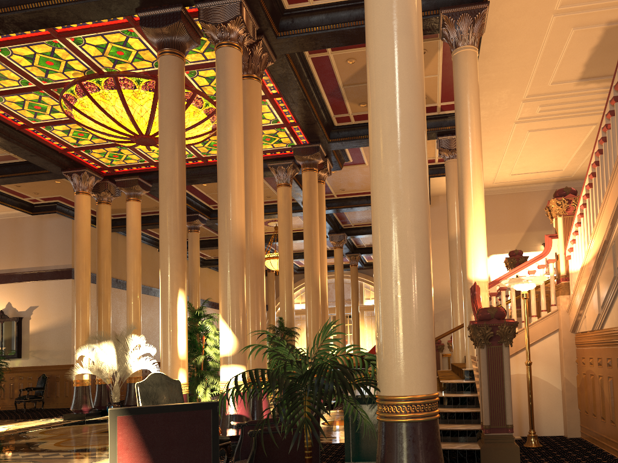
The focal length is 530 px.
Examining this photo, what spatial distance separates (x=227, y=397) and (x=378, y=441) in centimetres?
91

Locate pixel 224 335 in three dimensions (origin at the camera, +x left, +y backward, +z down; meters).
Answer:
(1.07, -6.70, 1.33)

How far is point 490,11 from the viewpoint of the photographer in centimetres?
853

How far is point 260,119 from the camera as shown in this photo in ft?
27.4

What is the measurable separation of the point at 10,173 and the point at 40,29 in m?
6.74

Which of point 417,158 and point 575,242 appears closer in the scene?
point 417,158

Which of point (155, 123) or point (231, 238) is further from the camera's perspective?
point (155, 123)

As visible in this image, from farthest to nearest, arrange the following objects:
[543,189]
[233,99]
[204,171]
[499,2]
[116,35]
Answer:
1. [543,189]
2. [204,171]
3. [116,35]
4. [499,2]
5. [233,99]

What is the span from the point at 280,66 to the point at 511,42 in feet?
12.7

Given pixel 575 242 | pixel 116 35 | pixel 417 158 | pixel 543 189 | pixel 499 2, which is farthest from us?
pixel 543 189

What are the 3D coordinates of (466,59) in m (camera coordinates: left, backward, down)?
(-2.16, -7.66, -2.35)

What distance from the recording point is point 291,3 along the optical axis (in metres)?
8.18

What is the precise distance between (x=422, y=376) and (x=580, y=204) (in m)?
4.27

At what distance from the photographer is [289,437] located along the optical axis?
12.9 feet

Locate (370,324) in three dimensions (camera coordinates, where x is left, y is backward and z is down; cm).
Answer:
(-338, -2784, 496)

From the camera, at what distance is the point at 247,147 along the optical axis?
8134mm

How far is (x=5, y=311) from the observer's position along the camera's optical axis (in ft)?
57.0

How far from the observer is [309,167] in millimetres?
12141

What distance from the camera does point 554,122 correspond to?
12239 mm

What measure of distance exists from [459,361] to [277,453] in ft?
25.4

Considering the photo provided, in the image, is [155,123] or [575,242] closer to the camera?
[575,242]

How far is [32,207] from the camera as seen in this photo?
17.0 m

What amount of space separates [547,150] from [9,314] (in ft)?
54.8
